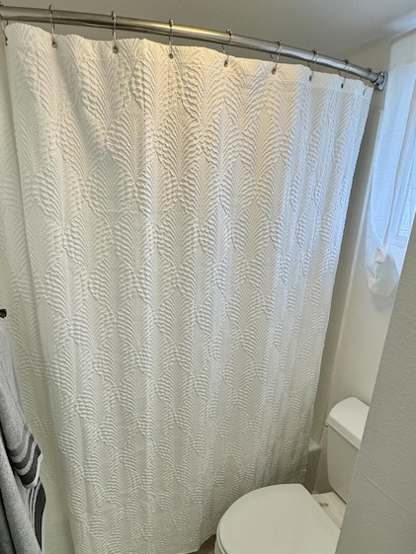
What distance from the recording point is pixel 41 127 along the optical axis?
85 centimetres

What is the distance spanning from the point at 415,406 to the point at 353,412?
3.45 ft

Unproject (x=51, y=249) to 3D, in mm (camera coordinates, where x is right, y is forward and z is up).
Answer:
(-433, 901, 72)

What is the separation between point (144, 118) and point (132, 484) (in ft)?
4.03

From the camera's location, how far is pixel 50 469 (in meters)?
1.09

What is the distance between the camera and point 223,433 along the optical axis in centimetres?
135

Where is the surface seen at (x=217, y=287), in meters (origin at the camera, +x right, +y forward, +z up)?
(0.03, 1.18, -0.05)

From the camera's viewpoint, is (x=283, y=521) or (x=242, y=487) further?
(x=242, y=487)

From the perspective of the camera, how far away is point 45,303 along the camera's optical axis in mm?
916

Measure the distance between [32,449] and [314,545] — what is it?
102 cm

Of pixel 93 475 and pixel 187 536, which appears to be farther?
pixel 187 536

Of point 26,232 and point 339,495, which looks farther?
point 339,495

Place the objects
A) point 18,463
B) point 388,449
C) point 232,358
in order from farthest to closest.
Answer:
point 232,358 → point 18,463 → point 388,449

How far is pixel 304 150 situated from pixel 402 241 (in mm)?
474

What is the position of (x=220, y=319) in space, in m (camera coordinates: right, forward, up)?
(0.04, 1.22, -0.16)

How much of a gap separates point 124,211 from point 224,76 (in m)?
0.49

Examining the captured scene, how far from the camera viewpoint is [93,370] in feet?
3.34

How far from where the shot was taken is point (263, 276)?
1.27m

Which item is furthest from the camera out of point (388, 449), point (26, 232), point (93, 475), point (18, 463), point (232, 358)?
point (232, 358)

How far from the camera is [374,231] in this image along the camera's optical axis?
1406 mm

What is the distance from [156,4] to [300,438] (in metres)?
1.77

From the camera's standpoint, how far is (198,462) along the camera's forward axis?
1.28 m

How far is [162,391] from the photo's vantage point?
1164 millimetres
